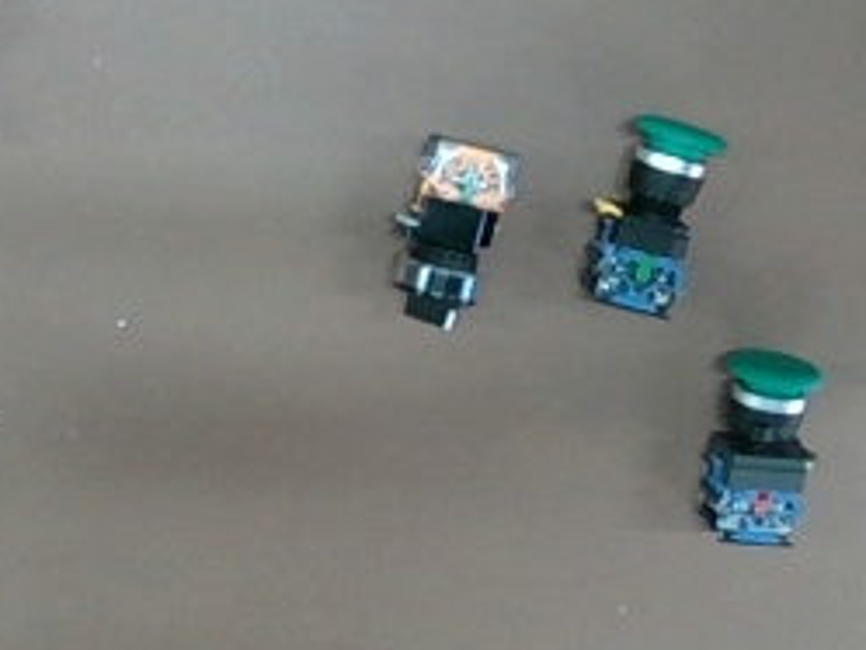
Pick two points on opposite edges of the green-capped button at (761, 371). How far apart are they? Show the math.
True span ≈ 3.8 cm
Endpoints: (724, 362), (818, 386)
Span in pixels = √((818 - 724)² + (386 - 362)²) = 97 px
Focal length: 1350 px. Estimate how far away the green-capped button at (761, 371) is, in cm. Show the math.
Depth = focal length × true span / span in pixels = 1350 × 3.8 / 97 = 52.9 cm
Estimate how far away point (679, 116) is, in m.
0.57
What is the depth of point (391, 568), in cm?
60.0
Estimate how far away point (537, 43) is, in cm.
56.3
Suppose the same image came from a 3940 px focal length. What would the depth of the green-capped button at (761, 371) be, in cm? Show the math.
Depth = focal length × true span / span in pixels = 3940 × 3.8 / 97 = 154.4 cm
